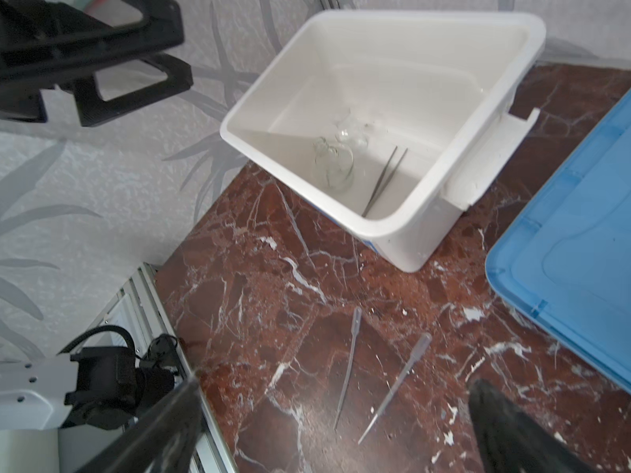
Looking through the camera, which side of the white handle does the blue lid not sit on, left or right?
Left.
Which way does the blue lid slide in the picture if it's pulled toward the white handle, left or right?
Left.
